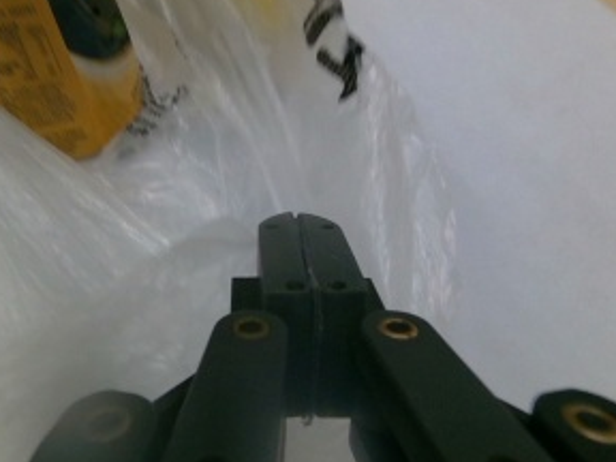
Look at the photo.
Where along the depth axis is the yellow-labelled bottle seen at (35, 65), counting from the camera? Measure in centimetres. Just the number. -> 12.7
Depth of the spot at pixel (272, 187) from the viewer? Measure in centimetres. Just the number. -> 16.9
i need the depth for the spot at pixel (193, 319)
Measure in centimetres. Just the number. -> 14.0
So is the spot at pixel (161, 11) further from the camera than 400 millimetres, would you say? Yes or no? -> no
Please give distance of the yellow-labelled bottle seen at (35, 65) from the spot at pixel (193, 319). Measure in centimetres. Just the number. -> 8.9
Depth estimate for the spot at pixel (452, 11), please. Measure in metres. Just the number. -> 0.241
